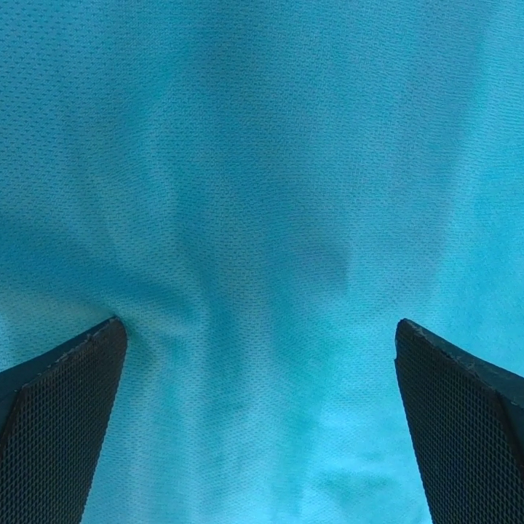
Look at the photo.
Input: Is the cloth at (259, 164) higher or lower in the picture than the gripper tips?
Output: Higher.
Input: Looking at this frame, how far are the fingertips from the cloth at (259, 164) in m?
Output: Approx. 0.050 m.
